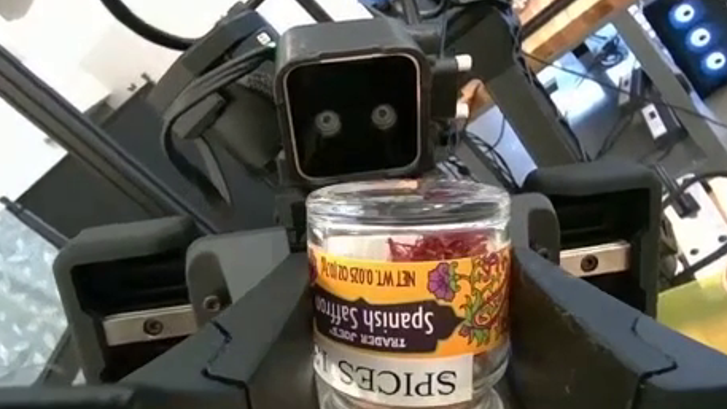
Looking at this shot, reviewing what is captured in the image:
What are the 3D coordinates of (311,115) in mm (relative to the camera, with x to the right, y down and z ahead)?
(-16, -28, 160)

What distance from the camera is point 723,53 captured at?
190.7cm

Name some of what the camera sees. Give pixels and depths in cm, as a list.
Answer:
- jar (412, 309): 8.5 cm

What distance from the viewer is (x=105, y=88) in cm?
361.9

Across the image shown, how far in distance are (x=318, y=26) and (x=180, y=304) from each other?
0.318ft

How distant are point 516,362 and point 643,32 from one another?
159.3 cm

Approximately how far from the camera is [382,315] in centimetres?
8.6

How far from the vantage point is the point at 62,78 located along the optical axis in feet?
12.401

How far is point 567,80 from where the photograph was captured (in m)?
2.644

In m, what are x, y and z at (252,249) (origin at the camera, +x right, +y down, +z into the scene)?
(-0.029, 0.012, 0.137)

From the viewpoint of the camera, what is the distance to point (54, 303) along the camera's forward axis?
234.3 centimetres

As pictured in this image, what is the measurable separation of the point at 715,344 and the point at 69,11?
4.327 metres

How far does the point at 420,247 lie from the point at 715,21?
90.63 inches

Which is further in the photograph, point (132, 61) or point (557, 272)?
point (132, 61)

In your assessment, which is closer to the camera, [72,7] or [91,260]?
[91,260]

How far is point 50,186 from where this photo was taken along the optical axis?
273.4 centimetres

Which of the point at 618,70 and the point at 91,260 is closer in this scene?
the point at 91,260

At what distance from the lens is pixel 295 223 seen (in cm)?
15.4
